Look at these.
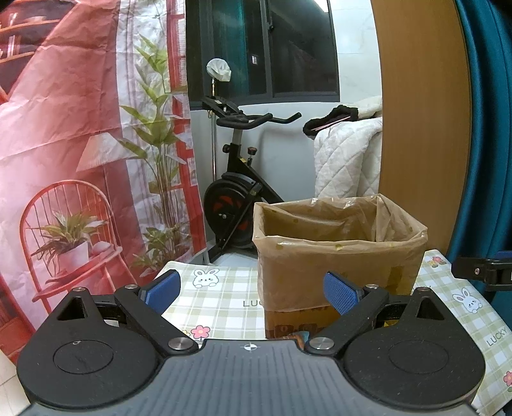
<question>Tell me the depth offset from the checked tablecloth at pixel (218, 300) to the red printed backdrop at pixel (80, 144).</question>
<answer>12.0 centimeters.</answer>
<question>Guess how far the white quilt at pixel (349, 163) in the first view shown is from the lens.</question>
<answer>86.4 centimeters.</answer>
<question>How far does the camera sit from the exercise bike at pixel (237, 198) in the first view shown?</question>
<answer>144.2 centimeters.</answer>
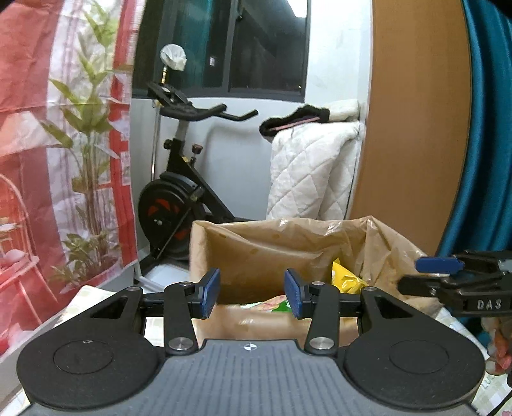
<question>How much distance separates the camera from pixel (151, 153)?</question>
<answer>143.7 centimeters.</answer>
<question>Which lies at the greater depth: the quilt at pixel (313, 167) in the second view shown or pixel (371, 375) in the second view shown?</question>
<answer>The quilt at pixel (313, 167) in the second view shown.</answer>
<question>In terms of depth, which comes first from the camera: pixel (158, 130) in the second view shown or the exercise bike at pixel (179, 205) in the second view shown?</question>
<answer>The exercise bike at pixel (179, 205) in the second view shown.</answer>
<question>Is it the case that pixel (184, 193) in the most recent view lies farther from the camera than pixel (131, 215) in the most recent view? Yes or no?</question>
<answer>Yes.</answer>
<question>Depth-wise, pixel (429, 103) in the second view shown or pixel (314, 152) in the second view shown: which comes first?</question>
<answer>Pixel (429, 103) in the second view shown.</answer>
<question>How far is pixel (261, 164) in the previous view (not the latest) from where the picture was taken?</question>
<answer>163.5 centimeters.</answer>
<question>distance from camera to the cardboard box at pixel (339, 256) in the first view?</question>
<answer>34.0 centimeters.</answer>
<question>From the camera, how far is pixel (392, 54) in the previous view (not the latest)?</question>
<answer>51.9 centimeters.</answer>
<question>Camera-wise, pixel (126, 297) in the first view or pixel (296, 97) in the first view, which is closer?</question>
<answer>Pixel (126, 297) in the first view.</answer>
